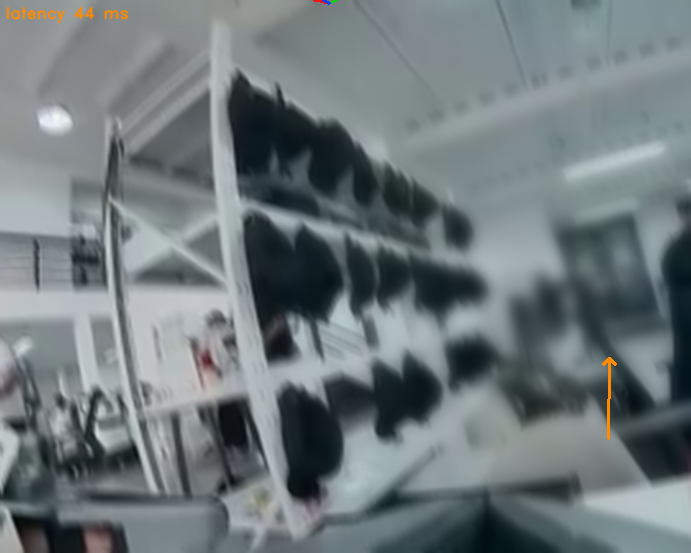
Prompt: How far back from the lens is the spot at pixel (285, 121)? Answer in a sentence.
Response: The camera sees the spot at pixel (285, 121) at a depth of 3.5 feet.

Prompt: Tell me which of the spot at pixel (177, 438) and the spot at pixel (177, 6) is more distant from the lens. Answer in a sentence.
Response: Looking at the spot at pixel (177, 438) and the spot at pixel (177, 6), the one further back is the spot at pixel (177, 438).

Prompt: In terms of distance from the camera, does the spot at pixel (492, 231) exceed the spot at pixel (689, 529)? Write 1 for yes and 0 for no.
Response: 1

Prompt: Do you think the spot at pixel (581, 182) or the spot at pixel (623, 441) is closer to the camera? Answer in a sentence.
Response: Weighing the spot at pixel (581, 182) against the spot at pixel (623, 441) for camera distance, the nearer is the spot at pixel (623, 441).

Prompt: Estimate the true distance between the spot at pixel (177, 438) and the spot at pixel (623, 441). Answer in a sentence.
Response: The spot at pixel (177, 438) and the spot at pixel (623, 441) are 8.7 feet apart.

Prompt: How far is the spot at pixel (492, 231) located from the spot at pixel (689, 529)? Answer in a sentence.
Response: A straight line from the spot at pixel (492, 231) to the spot at pixel (689, 529) would be 14.1 feet long.

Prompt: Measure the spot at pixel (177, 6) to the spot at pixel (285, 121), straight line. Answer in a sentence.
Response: Taking depth into account, the spot at pixel (177, 6) and the spot at pixel (285, 121) are 4.3 feet apart.

